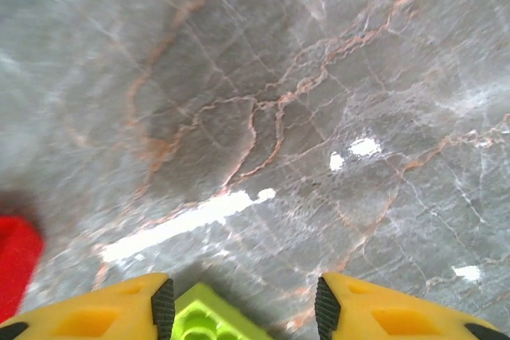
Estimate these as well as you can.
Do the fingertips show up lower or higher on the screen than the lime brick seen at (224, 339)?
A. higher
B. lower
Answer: A.
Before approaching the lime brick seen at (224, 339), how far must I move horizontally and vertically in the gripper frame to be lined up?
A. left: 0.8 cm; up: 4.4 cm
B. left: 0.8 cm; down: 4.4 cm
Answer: B.
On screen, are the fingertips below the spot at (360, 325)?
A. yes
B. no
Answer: B.
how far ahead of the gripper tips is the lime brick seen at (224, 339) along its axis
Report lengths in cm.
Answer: 1.6 cm
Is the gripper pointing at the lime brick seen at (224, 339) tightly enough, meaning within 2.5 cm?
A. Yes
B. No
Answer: B.
